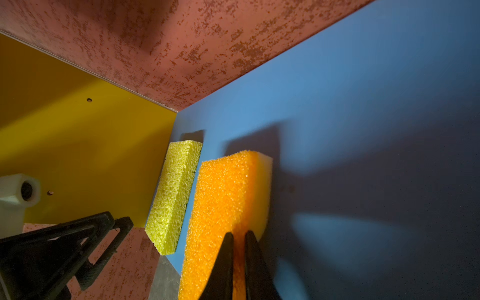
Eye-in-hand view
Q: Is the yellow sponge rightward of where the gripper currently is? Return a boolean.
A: false
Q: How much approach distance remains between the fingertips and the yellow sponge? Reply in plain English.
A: 8.6 centimetres more.
